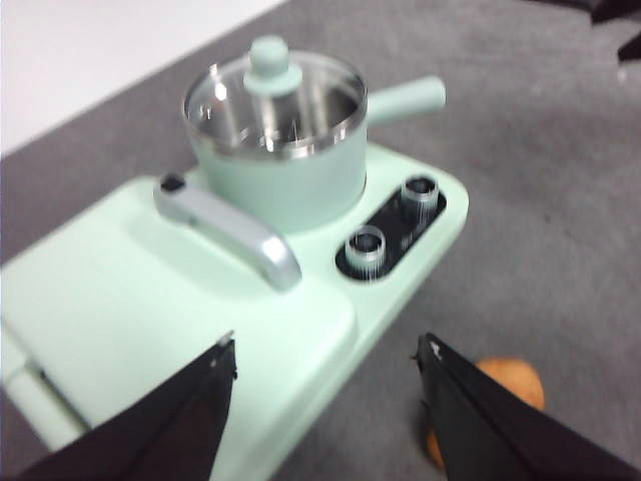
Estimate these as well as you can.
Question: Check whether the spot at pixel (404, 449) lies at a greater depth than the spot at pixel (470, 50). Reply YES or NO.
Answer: NO

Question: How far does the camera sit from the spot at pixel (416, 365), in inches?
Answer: 15 inches

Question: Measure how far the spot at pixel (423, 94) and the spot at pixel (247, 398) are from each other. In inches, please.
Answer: 12 inches

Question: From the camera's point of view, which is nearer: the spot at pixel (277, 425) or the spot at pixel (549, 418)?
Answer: the spot at pixel (549, 418)

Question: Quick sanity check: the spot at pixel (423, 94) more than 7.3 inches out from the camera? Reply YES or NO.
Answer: YES

